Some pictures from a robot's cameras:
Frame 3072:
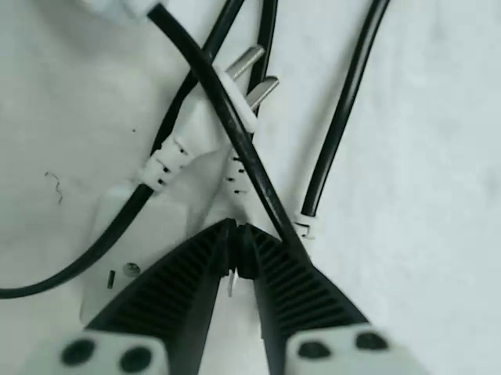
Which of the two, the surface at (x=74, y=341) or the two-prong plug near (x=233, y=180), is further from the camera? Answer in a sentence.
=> The two-prong plug near (x=233, y=180) is farther.
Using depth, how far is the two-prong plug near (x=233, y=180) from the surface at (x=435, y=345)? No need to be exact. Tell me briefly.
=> Estimated: 108mm.
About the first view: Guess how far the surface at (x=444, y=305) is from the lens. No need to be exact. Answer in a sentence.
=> The depth is 142mm.
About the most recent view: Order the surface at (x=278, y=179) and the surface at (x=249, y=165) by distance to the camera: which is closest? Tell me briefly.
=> the surface at (x=249, y=165)
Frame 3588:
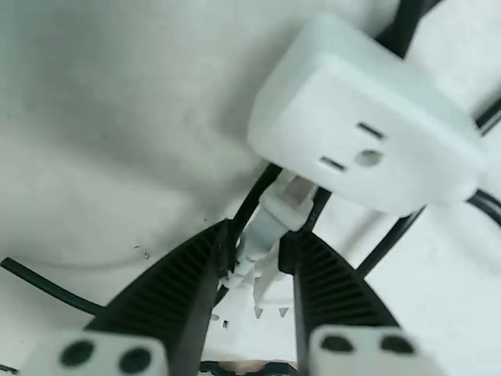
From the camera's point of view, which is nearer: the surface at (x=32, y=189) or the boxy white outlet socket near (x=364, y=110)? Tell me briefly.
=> The boxy white outlet socket near (x=364, y=110), I think.
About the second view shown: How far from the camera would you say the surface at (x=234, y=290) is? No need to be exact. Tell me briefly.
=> Somewhere near 176mm.
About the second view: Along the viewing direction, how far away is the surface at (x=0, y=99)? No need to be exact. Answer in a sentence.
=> The depth is 104mm.
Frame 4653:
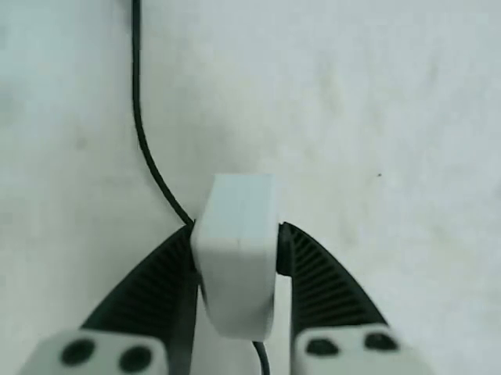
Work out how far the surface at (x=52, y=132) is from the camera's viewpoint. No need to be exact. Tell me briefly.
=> 187mm.
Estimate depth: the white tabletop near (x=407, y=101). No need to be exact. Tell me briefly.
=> About 150mm.
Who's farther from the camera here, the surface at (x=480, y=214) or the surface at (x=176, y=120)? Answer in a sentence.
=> The surface at (x=176, y=120) sits farther back.
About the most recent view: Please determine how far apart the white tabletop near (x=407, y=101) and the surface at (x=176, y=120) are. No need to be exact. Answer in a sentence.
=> My estimate is 105mm.
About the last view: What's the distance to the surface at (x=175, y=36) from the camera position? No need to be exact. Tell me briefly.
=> Roughly 169mm.
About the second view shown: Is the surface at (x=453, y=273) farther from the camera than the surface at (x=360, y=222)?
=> yes
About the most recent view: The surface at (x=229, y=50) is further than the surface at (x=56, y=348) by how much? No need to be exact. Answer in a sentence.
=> The gap is 91mm.
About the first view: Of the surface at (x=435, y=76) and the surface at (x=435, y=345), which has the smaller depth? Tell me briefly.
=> the surface at (x=435, y=76)
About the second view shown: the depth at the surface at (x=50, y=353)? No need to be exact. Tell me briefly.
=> Somewhere near 69mm.
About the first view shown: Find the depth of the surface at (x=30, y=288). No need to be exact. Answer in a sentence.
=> The camera is 128mm from the surface at (x=30, y=288).
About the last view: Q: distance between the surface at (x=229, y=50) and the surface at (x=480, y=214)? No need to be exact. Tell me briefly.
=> About 131mm apart.
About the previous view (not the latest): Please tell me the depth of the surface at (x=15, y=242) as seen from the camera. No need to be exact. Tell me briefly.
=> About 155mm from the camera.
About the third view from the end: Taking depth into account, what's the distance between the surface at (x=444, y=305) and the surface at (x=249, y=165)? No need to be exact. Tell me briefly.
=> Approximately 101mm.
